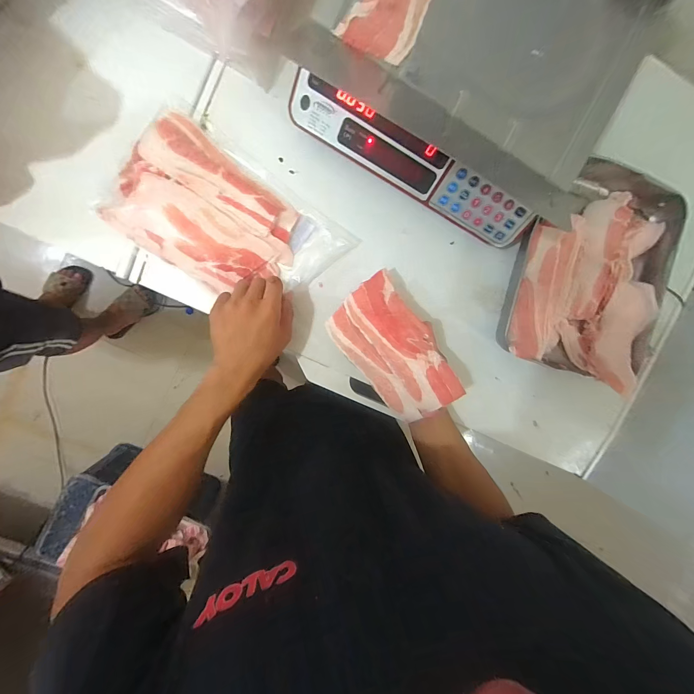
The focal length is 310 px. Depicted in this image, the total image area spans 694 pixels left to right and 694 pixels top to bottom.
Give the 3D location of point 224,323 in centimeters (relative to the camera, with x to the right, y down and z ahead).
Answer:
(-14.9, -2.8, 37.3)

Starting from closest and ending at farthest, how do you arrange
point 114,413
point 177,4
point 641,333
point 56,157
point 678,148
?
point 177,4 → point 56,157 → point 641,333 → point 678,148 → point 114,413

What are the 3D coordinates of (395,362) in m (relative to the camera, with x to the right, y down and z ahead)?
(0.067, 0.022, 0.428)

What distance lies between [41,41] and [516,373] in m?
0.764

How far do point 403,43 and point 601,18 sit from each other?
236 mm

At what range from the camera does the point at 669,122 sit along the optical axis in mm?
693

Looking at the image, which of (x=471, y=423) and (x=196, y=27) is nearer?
(x=196, y=27)

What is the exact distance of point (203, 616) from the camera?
22.4 cm

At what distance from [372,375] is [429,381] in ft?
0.262

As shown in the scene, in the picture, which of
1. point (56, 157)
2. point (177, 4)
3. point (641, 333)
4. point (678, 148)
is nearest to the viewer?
point (177, 4)

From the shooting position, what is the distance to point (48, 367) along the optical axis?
1.373 metres

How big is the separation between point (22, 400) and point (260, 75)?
5.892 feet

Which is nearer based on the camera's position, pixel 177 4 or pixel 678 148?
pixel 177 4

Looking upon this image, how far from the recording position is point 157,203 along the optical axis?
0.389 m

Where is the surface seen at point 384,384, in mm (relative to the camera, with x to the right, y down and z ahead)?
(55, 55, 440)

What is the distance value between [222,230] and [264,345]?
0.166 metres

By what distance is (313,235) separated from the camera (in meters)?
0.436

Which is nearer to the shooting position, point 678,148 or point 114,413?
point 678,148

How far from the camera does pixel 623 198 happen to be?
1.565 feet

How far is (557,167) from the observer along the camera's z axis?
1.199 feet

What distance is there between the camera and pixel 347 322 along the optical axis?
1.371ft

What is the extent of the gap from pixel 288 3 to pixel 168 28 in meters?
0.150

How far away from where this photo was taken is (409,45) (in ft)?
1.071
